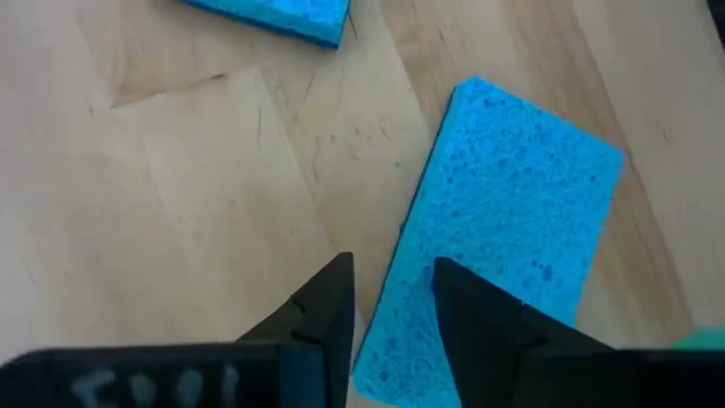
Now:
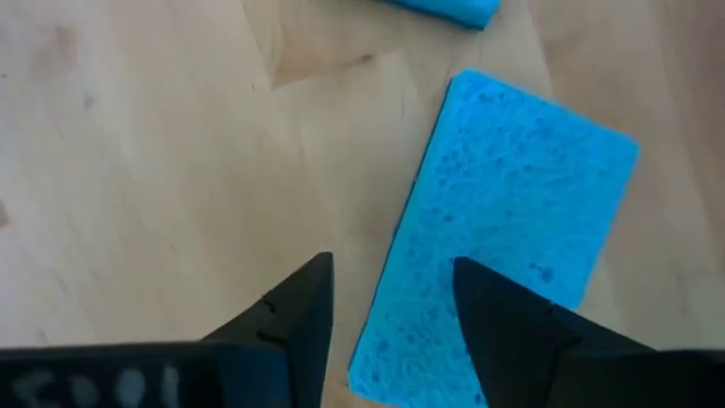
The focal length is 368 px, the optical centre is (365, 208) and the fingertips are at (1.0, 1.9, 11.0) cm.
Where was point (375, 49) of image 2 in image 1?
[227, 68]
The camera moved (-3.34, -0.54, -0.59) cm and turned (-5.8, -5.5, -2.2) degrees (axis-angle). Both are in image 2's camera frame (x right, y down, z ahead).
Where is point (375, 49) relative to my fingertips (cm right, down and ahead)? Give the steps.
Same point in image 1: (227, 68)
Lens distortion: small
With the camera's turn undone = (227, 68) rotated by (5.8, 5.5, 2.2) degrees = (267, 24)
Shift in x = 267 − 375 = -108 px
Pixels from centre = 267 − 365 = -98 px
Depth = (focal length × move right − pixels from centre × move ahead) ÷ shift = (368 × (-3.34) − (-98) × (-0.59)) ÷ (-108) = (-1229.12 − 57.82) ÷ (-108) = -1286.94 ÷ (-108) = 11.9 cm
Right of the camera = (x − centre x) × depth ÷ focal length = (375 − 365) × 11.9 ÷ 368 = 0.3 cm
Down from the camera = (y − centre y) × depth ÷ focal length = (49 − 208) × 11.9 ÷ 368 = -5.1 cm
From the fingertips = (right, down, depth) − fingertips = (0.3, -5.1, 11.9) − (1.0, 1.9, 11.0) = (-0.7, -7.0, 0.9) cm
Between the fingers? no
